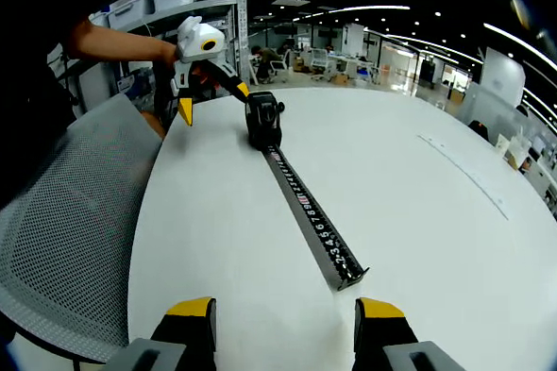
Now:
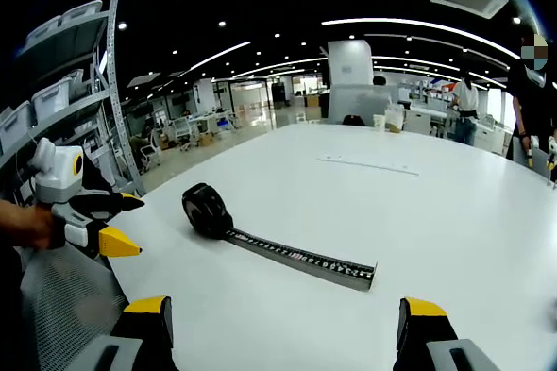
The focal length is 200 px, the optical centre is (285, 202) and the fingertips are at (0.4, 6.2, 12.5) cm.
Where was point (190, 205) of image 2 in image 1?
[247, 106]
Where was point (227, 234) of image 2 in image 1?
[267, 148]
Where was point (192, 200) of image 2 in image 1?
[249, 102]
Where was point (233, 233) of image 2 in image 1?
[273, 150]
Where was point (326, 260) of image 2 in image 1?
[325, 223]
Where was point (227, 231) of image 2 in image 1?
[270, 146]
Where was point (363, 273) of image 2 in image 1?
[346, 267]
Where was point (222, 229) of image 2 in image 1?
[266, 142]
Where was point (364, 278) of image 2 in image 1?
[343, 273]
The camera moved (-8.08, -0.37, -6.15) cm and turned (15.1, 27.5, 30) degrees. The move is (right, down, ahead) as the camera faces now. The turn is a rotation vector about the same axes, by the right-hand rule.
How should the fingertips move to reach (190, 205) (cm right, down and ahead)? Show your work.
Match in image 1: (247, 106)
Lens distortion: small
Without the rotation = (247, 106) rotated by (-15.1, -27.5, -30) degrees = (97, 211)
Disparity in x = 97 - 190 = -93 px
Pixels from centre = 97 - 285 = -188 px
Depth = (focal length · move right - pixels from centre · move ahead) / disparity = (200 · (-8.08) - (-188) · (-6.15)) / (-93) = (-1616 - 1156.2) / (-93) = -2772.2 / (-93) = 29.8 cm
Right of the camera ≈ -15.4 cm
Down from the camera ≈ 0.5 cm
Offset = (right, down, depth) - fingertips = (-15.4, 0.5, 29.8) - (0.4, 6.2, 12.5) = (-15.8, -5.7, 17.3) cm
Would closing now pinch that exact spot? no
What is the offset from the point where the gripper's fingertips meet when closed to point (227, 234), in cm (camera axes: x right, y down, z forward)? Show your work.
Match in image 1: (267, 148)
Lens distortion: small
Without the rotation = (267, 148) rotated by (-15.1, -27.5, -30) degrees = (147, 242)
Disparity in x = 147 - 227 = -80 px
Pixels from centre = 147 - 285 = -138 px
Depth = (focal length · move right - pixels from centre · move ahead) / disparity = (200 · (-8.08) - (-138) · (-6.15)) / (-80) = (-1616 - 848.7) / (-80) = -2464.7 / (-80) = 30.8 cm
Right of the camera ≈ -9.4 cm
Down from the camera ≈ 5.2 cm
Offset = (right, down, depth) - fingertips = (-9.4, 5.2, 30.8) - (0.4, 6.2, 12.5) = (-9.8, -1.0, 18.3) cm
Would closing now pinch that exact spot? no
